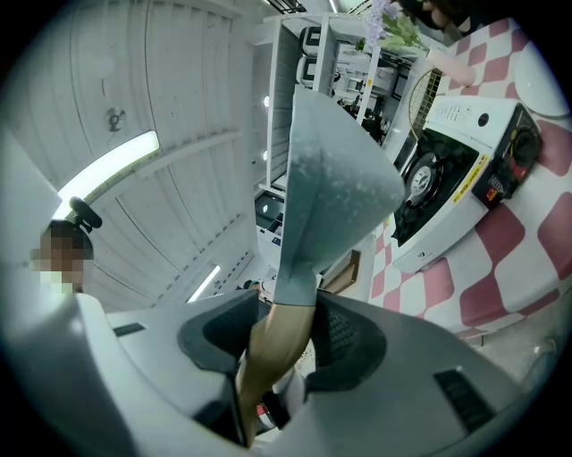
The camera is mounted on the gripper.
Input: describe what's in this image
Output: A fisheye wrist view of a gripper holding a spatula-like tool with a wooden handle and pale blue-grey blade, next to a table with a portable stove on a checkered cloth.
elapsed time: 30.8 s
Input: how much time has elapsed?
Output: 30.8 s have elapsed.
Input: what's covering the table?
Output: A red and white checkered tablecloth.
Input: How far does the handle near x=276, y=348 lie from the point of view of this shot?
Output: 0.06 metres
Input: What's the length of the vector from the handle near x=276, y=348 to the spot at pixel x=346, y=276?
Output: 2.87 metres
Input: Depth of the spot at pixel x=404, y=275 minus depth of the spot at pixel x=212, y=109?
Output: -1.10 metres
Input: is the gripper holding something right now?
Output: Yes, it is.
